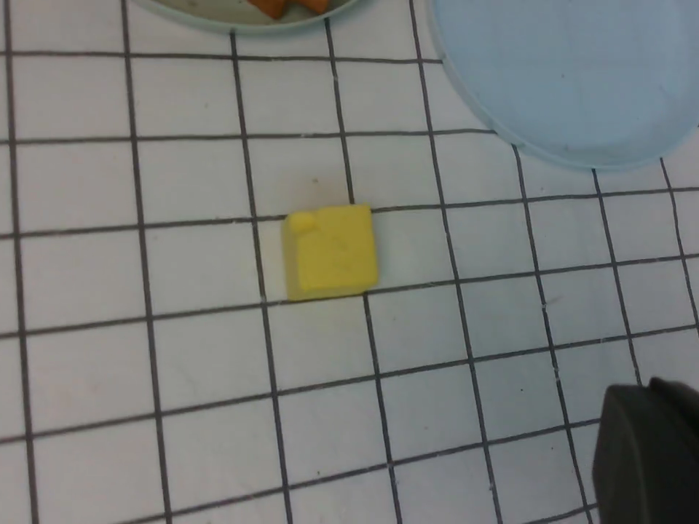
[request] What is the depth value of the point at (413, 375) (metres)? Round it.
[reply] Maybe 0.31 m.
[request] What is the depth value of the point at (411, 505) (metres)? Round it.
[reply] Maybe 0.30 m.
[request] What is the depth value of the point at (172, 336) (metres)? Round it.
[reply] Maybe 0.29 m.
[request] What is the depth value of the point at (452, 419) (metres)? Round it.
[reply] Maybe 0.31 m.
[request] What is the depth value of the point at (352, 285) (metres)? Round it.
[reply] Maybe 0.28 m.
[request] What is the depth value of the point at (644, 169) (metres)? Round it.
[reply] Maybe 0.38 m.
